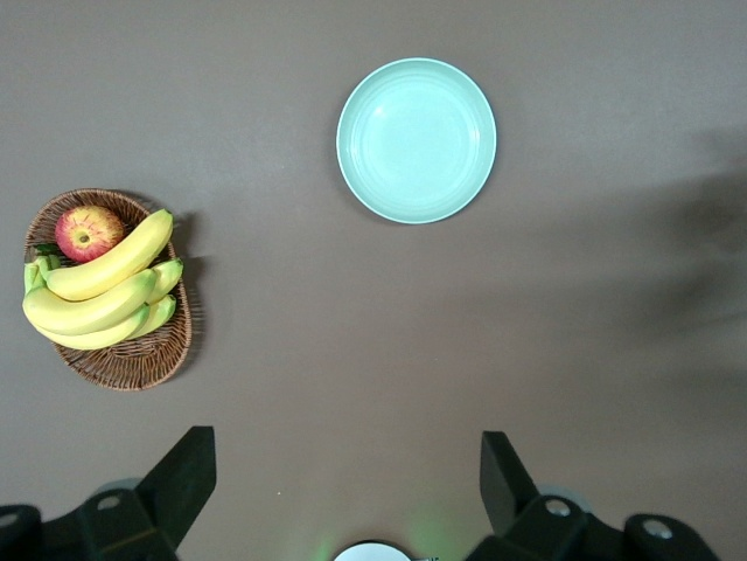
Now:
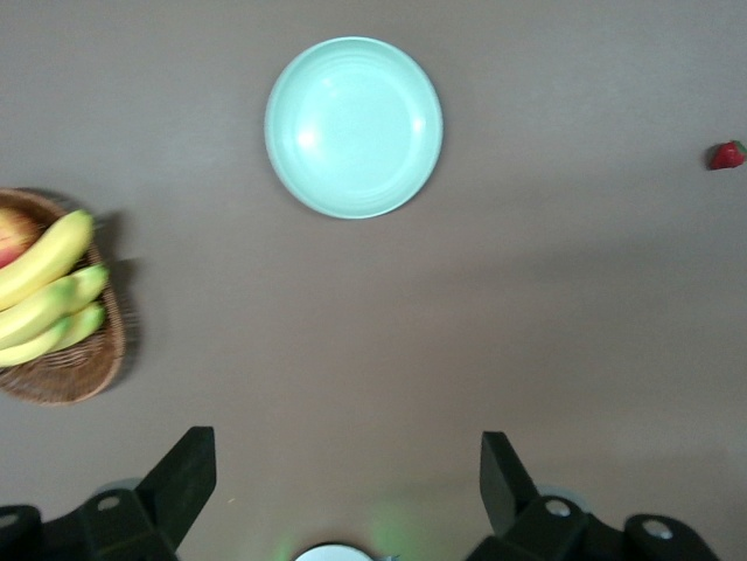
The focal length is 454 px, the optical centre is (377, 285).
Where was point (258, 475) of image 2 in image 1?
[306, 469]
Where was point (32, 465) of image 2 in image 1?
[96, 449]
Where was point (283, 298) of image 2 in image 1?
[340, 298]
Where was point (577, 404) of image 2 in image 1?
[619, 412]
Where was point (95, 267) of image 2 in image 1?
[173, 261]
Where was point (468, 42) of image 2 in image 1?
[523, 64]
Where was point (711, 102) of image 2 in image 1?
out of view
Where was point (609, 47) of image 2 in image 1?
[656, 69]
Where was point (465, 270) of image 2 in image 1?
[513, 276]
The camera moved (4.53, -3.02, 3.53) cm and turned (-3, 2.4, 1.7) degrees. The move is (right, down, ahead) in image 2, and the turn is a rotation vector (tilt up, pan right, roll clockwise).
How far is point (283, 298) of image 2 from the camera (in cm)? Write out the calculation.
In image 1: (340, 298)
Lens distortion: small
Without the rotation = (340, 298) rotated by (3, -2.4, -1.7) degrees = (321, 276)
Shift in x = 321 - 283 = 38 px
Pixels from centre = 321 - 377 = -56 px
Depth = (focal length * move right - pixels from centre * move ahead) / shift = (454 * 4.53 - (-56) * 3.53) / 38 = (2056.62 - (-197.68)) / 38 = 2254.3 / 38 = 59.3 cm
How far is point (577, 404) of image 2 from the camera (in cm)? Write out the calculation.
In image 1: (619, 412)
Lens distortion: small
Without the rotation = (619, 412) rotated by (3, -2.4, -1.7) degrees = (595, 378)
Shift in y = 378 - 404 = -26 px
Pixels from centre = 378 - 285 = 93 px
Depth = (focal length * move down - pixels from centre * move ahead) / shift = (454 * (-3.02) - 93 * 3.53) / (-26) = (-1371.08 - 328.29) / (-26) = -1699.37 / (-26) = 65.4 cm
